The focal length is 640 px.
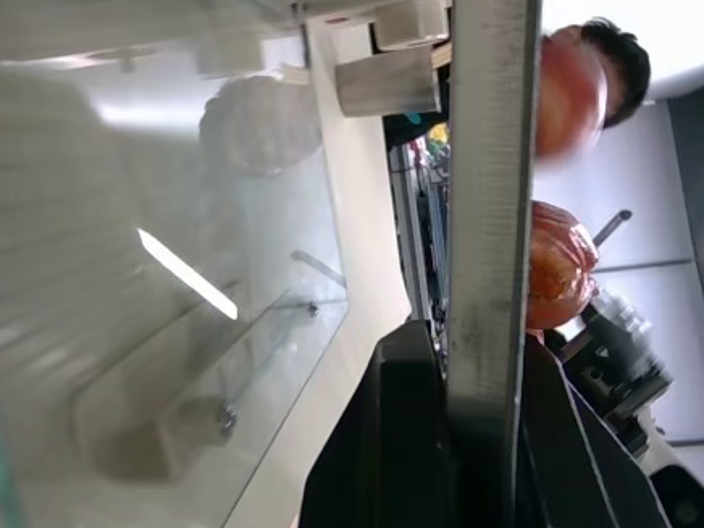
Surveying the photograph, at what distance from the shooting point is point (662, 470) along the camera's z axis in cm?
23.1

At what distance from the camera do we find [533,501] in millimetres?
59

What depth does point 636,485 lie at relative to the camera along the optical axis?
0.061 meters

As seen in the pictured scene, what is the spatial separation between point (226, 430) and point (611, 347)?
0.510 ft

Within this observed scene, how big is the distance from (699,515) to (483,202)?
22.1 centimetres

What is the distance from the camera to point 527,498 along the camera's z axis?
0.061m

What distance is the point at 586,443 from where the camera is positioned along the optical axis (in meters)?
0.064

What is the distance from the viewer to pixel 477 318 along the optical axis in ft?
0.198

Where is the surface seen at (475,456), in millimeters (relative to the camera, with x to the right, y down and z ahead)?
(13, 20, 63)

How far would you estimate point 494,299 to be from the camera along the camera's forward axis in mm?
60

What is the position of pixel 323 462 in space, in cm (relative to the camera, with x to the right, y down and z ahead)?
(-0.3, 2.1, 6.5)

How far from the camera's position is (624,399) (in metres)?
0.245

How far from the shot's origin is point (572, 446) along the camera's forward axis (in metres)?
0.063

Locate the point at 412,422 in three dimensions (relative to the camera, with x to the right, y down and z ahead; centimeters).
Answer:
(0.6, 1.7, 6.6)
